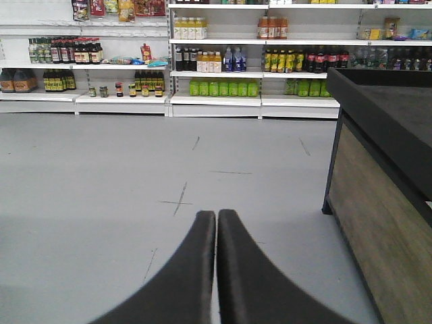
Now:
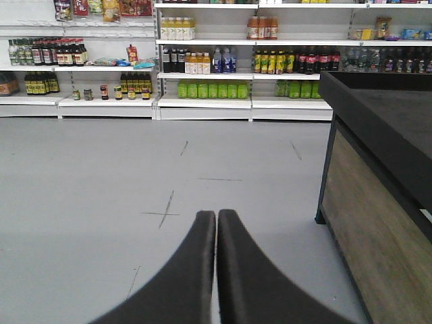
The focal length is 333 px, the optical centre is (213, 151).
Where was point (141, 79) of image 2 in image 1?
[154, 78]
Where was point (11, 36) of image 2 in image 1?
[31, 35]
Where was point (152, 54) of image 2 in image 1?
[165, 53]
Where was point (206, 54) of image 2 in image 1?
[218, 53]
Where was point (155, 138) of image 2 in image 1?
[168, 133]
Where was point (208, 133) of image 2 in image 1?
[219, 130]
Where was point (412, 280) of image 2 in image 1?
[409, 255]
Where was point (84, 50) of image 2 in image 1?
[100, 49]
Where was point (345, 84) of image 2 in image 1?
[351, 80]
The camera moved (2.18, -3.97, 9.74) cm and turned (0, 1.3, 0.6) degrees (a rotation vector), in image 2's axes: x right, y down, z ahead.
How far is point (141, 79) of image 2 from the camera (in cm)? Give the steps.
Match in image 1: (154, 78)
Lens distortion: small
Without the rotation = (154, 78) rotated by (0, -1.3, -0.6) degrees = (145, 78)
Parallax in x = 145 − 141 = 4 px, too small to triangulate
Estimated depth ≈ 330.8 cm
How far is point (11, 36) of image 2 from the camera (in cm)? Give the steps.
Match in image 1: (31, 35)
Lens distortion: small
Without the rotation = (31, 35) rotated by (0, -1.3, -0.6) degrees = (20, 35)
Parallax in x = 20 − 11 = 9 px, too small to triangulate
Estimated depth ≈ 329.9 cm
